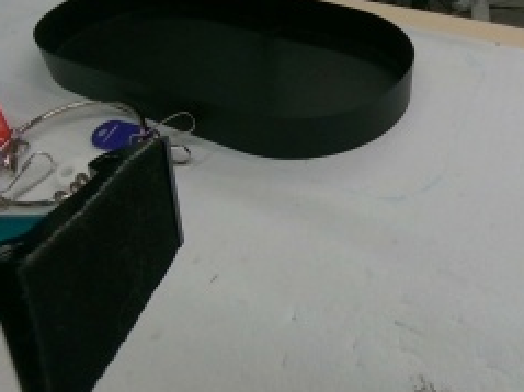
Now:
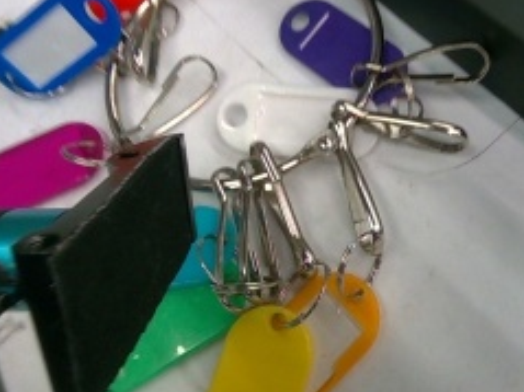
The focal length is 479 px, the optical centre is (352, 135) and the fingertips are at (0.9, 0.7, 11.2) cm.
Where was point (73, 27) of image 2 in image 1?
out of view
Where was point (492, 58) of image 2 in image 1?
[196, 117]
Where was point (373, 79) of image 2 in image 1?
[140, 139]
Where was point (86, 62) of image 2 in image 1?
out of view
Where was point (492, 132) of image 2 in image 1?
[205, 153]
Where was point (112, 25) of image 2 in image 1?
out of view
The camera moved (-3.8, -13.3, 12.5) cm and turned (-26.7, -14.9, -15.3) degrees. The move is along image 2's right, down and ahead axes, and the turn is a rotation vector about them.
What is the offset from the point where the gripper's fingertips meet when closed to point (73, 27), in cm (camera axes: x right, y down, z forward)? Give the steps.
Match in image 1: out of view, so can't triangulate
Depth by eye ≈ 14.2 cm
Right of the camera = (x − centre x) × depth ÷ focal length = (73 − 352) × 14.2 ÷ 479 = -8.3 cm
Down from the camera = (y − centre y) × depth ÷ focal length = (27 − 135) × 14.2 ÷ 479 = -3.2 cm
From the fingertips = (right, down, depth) − fingertips = (-8.3, -3.2, 14.2) − (0.9, 0.7, 11.2) = (-9.2, -3.9, 3.0) cm
Would closing now pinch that exact spot? no
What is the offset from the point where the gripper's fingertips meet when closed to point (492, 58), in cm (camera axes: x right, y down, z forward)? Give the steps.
Match in image 1: (196, 117)
Lens distortion: small
With the camera's turn undone = (196, 117) rotated by (26.7, 14.9, 15.3) degrees = (357, -150)
Disparity in y = -150 − 58 = -208 px
Pixels from centre = -150 − 135 = -285 px
Depth = (focal length × move down − pixels from centre × move ahead) ÷ disparity = (479 × (-13.3) − (-285) × 12.5) ÷ (-208) = (-6370.7 − (-3562.5)) ÷ (-208) = -2808.2 ÷ (-208) = 13.5 cm
Right of the camera = (x − centre x) × depth ÷ focal length = (492 − 352) × 13.5 ÷ 479 = 3.9 cm
Down from the camera = (y − centre y) × depth ÷ focal length = (58 − 135) × 13.5 ÷ 479 = -2.2 cm
From the fingertips = (right, down, depth) − fingertips = (3.9, -2.2, 13.5) − (0.9, 0.7, 11.2) = (3.0, -2.9, 2.3) cm
Would closing now pinch that exact spot? no
